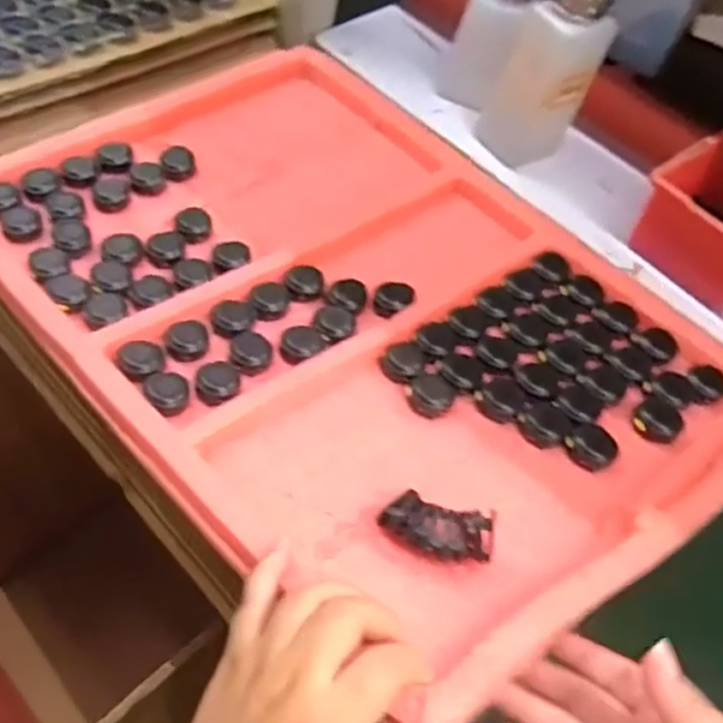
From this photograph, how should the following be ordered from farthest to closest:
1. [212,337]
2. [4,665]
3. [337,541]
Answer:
1. [4,665]
2. [212,337]
3. [337,541]

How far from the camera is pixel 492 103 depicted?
24.63 inches

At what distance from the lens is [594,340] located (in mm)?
520

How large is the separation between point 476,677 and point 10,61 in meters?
0.572

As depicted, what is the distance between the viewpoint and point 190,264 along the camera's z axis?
482 mm

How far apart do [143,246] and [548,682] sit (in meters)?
0.377

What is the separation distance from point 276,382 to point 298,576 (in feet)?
0.467

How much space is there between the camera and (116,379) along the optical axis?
0.383 metres

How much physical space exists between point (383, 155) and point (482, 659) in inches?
17.33

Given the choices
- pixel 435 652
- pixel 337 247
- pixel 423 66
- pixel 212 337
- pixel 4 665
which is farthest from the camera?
pixel 4 665

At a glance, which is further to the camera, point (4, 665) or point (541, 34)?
point (4, 665)

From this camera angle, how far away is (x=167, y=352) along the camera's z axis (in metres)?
0.425

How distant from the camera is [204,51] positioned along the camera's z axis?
680mm

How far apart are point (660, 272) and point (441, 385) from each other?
23.4 cm

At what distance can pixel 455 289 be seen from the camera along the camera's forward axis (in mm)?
526

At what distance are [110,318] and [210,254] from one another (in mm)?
94

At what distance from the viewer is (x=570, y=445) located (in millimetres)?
450

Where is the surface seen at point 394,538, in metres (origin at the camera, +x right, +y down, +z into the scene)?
(0.016, 0.098, 0.365)

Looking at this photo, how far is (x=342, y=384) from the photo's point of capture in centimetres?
44.4

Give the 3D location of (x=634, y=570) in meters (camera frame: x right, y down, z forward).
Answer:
(0.138, 0.112, 0.369)

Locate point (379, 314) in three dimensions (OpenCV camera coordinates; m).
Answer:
(0.008, -0.029, 0.495)

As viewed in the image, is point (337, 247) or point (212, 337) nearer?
point (212, 337)

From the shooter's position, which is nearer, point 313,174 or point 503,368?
point 503,368
